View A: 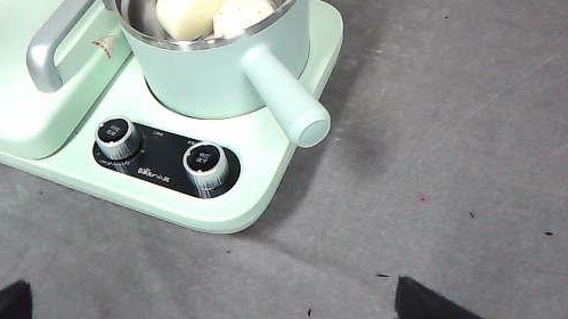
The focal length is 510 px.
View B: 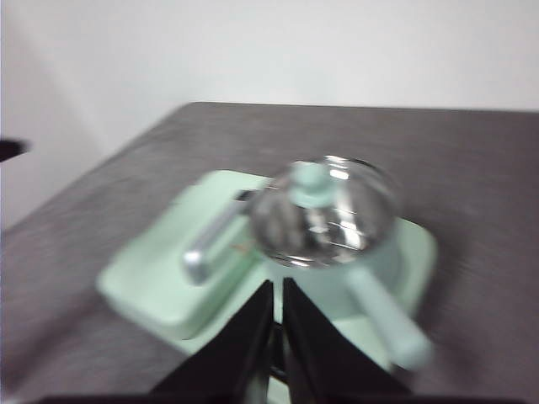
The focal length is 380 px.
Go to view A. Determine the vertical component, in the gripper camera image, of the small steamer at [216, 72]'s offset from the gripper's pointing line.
Looks like 0.1 inches up.

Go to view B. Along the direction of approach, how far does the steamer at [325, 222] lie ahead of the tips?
About 10.4 inches.

